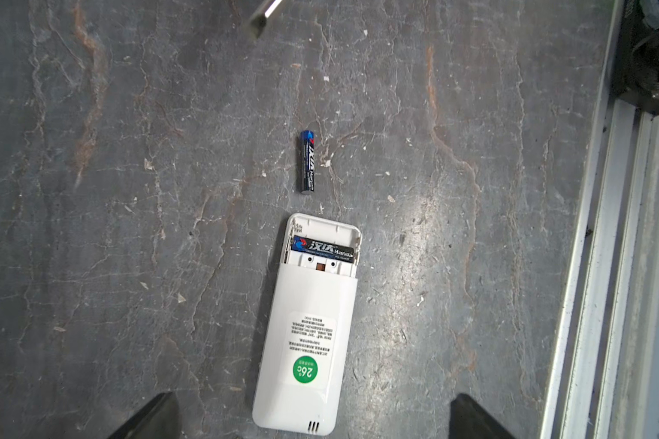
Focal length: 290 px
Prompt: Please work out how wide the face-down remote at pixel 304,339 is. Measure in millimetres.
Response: That'd be about 54 millimetres.

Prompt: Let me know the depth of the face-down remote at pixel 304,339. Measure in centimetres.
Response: I'd say 18.3 centimetres.

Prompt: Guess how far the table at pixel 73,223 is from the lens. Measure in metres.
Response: 0.186 metres from the camera.

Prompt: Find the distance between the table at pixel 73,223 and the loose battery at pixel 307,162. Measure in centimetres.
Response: It's about 15.9 centimetres.

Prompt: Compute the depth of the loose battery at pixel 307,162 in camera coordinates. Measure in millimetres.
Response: It's roughly 204 millimetres from the lens.

